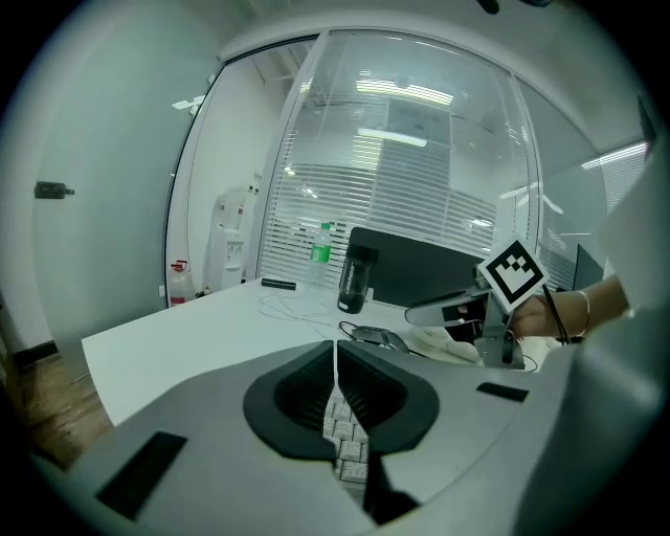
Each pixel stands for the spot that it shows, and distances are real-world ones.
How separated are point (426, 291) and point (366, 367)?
530mm

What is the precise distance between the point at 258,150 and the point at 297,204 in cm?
196.8

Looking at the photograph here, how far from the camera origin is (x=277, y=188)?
0.616 m

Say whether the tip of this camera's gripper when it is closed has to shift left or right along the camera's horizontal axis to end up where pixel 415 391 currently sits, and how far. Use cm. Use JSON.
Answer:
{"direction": "right", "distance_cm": 2.4}

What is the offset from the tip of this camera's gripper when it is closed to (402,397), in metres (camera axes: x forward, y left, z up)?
(-0.059, -0.020, 0.000)

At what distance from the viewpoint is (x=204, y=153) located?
1.062 metres

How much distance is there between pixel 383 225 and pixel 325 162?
1.162ft

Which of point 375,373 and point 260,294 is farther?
point 260,294

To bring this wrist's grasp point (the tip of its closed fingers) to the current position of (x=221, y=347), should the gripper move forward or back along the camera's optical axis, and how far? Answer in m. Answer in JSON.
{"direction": "forward", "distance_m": 0.096}

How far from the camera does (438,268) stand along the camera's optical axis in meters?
0.485

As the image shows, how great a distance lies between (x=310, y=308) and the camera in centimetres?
42.4

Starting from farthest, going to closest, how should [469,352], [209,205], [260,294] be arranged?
[209,205], [260,294], [469,352]

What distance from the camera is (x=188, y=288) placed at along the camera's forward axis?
1160mm

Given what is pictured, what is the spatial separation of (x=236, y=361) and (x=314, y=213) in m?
0.556

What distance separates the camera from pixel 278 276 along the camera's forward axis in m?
0.663

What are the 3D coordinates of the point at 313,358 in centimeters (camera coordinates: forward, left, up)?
(7.9, 1.1, -5.0)

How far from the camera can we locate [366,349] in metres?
0.090

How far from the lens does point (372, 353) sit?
84mm

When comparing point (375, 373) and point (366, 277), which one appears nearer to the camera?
point (375, 373)

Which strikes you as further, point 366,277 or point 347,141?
point 347,141

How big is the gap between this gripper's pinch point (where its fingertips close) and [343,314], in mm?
327

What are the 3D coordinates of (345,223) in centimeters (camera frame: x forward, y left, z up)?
(59.4, -4.7, 16.6)

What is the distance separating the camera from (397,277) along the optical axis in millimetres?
517

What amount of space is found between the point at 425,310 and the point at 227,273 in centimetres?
186.4

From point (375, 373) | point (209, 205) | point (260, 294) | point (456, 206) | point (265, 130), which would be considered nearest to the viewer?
point (375, 373)

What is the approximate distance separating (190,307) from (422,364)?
16.43 inches

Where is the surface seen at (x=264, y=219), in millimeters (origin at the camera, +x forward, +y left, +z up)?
(612, 288, 197)
